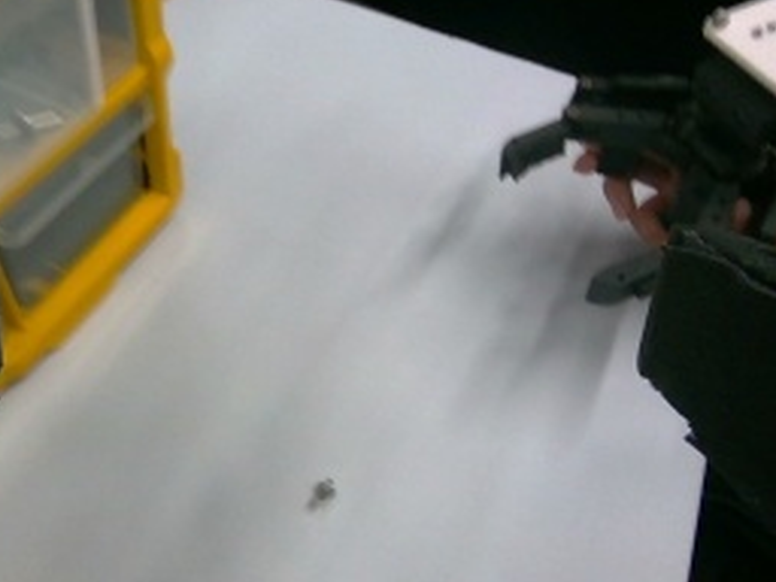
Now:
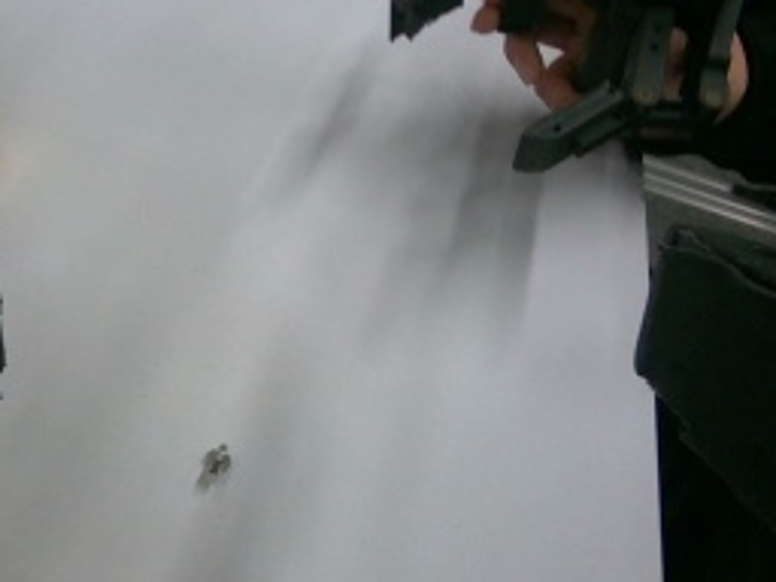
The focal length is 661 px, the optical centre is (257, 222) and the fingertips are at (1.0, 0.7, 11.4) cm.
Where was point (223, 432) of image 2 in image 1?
[331, 469]
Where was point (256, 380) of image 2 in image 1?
[360, 433]
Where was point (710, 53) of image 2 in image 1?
[763, 229]
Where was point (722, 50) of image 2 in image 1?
[773, 228]
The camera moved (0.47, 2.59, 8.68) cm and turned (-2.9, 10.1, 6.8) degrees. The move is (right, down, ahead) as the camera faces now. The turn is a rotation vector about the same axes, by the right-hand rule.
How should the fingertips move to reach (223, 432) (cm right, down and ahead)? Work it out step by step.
Match in image 1: (331, 469)
Lens distortion: small, but there's too little parallax to triangulate reliably
Depth by eye ≈ 25.0 cm
Right of the camera = (x - centre x) * depth / focal length = (223 - 257) * 25.0 / 661 = -1.3 cm
Down from the camera = (y - centre y) * depth / focal length = (432 - 222) * 25.0 / 661 = 7.9 cm
From the fingertips = (right, down, depth) - fingertips = (-1.3, 7.9, 25.0) - (1.0, 0.7, 11.4) = (-2.3, 7.2, 13.6) cm
Is that point where the fingertips would close? no
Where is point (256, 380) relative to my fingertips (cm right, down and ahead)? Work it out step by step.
Match in image 1: (360, 433)
Lens distortion: small
Without the rotation = (360, 433) rotated by (2.9, -10.1, -6.8) degrees = (264, 387)
Shift in x = 264 - 256 = 8 px, too small to triangulate
Depth by eye ≈ 26.5 cm
Right of the camera = (x - centre x) * depth / focal length = (256 - 257) * 26.5 / 661 = 0.0 cm
Down from the camera = (y - centre y) * depth / focal length = (380 - 222) * 26.5 / 661 = 6.3 cm
From the fingertips = (right, down, depth) - fingertips = (0.0, 6.3, 26.5) - (1.0, 0.7, 11.4) = (-1.0, 5.6, 15.1) cm
Is that point where the fingertips would close? no
